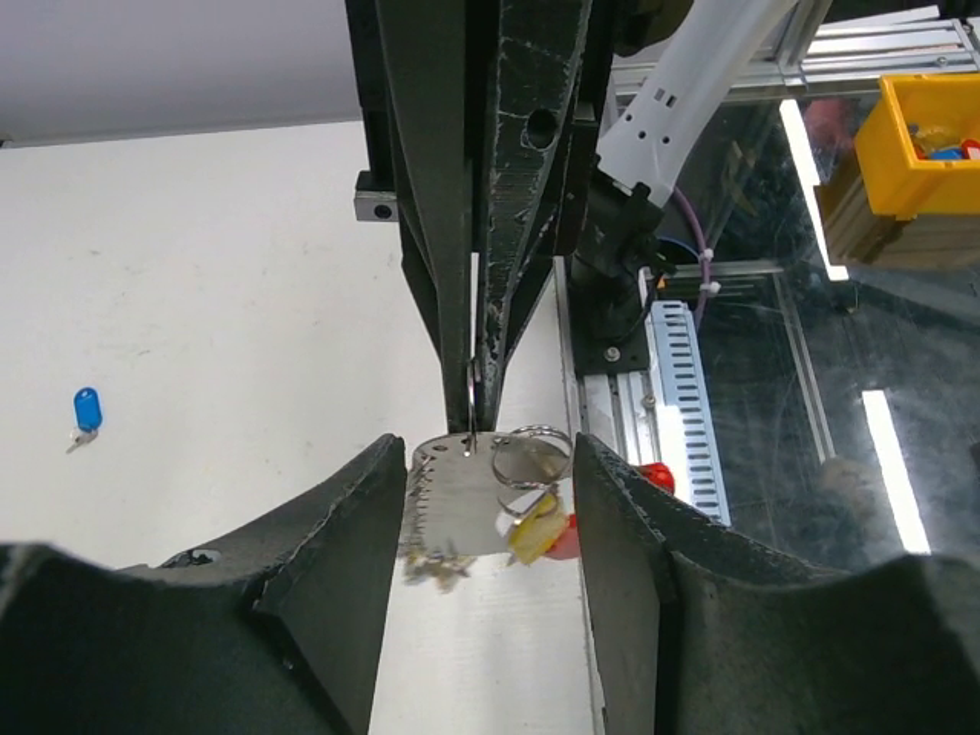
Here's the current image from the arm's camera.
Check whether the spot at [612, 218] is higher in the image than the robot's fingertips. yes
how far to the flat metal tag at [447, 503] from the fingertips 0.032 m
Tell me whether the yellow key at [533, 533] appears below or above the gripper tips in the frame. below
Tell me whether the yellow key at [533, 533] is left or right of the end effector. right
